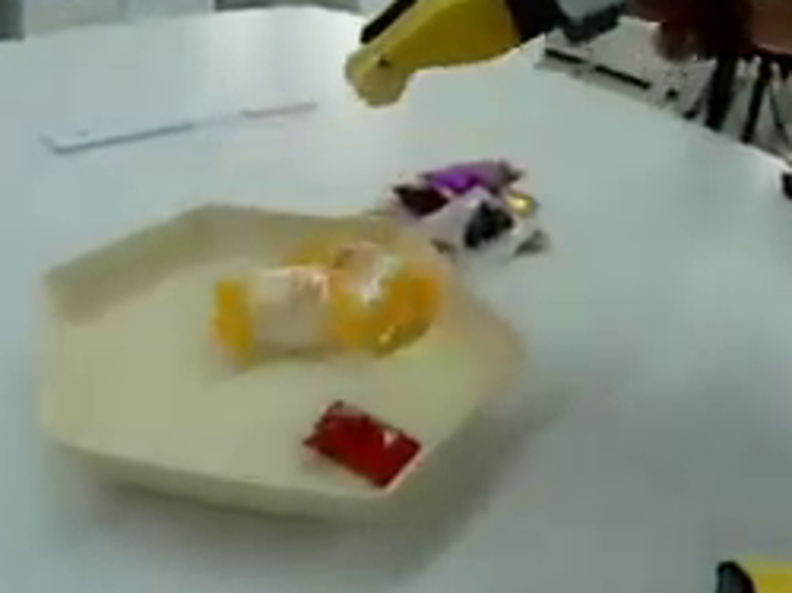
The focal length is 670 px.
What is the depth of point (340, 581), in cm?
20.9
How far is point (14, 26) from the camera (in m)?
2.20
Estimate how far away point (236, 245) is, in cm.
37.4
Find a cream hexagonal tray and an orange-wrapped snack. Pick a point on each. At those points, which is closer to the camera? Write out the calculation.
Cream hexagonal tray: at (140, 394), depth: about 27.8 cm
Orange-wrapped snack: at (343, 293), depth: about 32.0 cm
Depths: 27.8 < 32.0
Answer: cream hexagonal tray
